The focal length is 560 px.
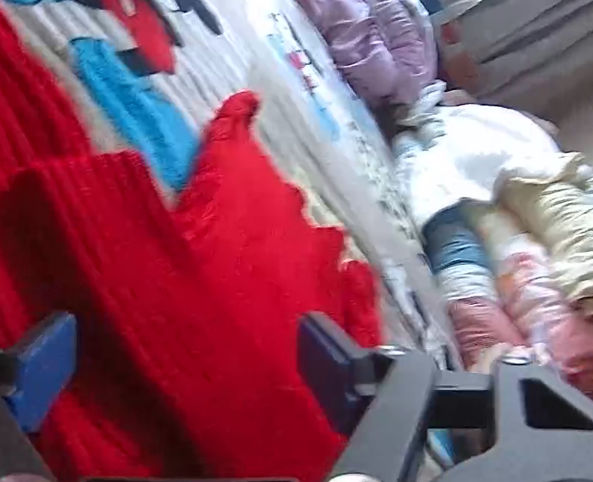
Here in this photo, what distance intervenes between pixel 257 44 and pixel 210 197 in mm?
442

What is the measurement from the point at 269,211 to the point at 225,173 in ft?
0.186

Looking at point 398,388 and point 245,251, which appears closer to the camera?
point 398,388

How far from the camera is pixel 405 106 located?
1627mm

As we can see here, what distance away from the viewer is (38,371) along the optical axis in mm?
99

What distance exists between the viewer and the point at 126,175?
19.4 cm

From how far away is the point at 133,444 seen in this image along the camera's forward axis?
0.152m

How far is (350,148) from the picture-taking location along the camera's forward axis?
2.991ft

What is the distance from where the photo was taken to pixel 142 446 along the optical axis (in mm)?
157

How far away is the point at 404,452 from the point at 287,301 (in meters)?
0.254

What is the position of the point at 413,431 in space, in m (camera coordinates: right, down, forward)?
(0.018, 0.028, 0.077)

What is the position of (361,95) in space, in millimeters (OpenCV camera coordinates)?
(189, -403, 1532)

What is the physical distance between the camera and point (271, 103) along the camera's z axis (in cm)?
58.2

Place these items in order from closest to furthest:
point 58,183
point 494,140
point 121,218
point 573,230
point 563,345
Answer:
1. point 58,183
2. point 121,218
3. point 563,345
4. point 573,230
5. point 494,140

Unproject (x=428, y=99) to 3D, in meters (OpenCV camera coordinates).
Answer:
(0.416, -0.423, 1.659)

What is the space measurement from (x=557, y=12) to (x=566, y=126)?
1.537ft

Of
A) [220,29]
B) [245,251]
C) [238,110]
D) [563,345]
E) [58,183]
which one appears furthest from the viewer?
[563,345]

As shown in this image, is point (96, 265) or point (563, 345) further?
point (563, 345)

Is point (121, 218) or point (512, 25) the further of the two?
point (512, 25)

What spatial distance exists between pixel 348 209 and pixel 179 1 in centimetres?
32.8

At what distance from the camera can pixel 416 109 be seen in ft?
5.288

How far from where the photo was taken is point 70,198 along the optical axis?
0.531 feet

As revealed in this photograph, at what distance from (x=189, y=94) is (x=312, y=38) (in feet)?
3.217
